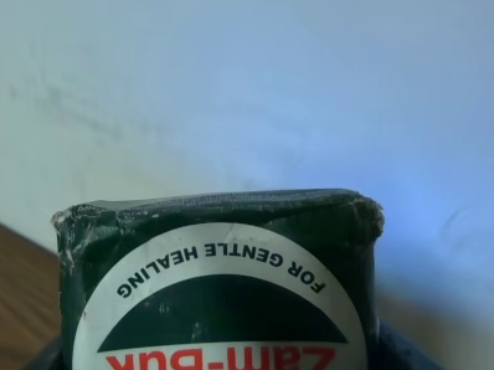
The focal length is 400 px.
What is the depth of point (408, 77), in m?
0.141
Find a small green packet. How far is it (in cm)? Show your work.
Location: (219, 322)
Endpoints: (61, 312), (374, 312)
Span in pixels = 374 - 61 = 313 px
Actual span ≈ 5.8 cm
Depth = focal length × actual span / span in pixels = 400 × 5.8 / 313 = 7.4 cm
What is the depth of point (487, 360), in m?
0.188
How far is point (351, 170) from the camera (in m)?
0.171
